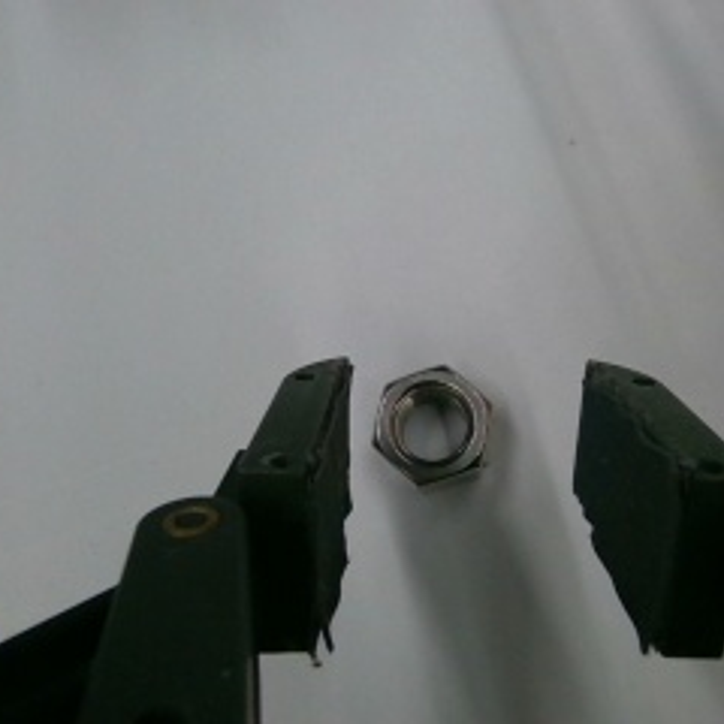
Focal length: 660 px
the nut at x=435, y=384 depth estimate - 12 cm
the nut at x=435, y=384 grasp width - 2 cm
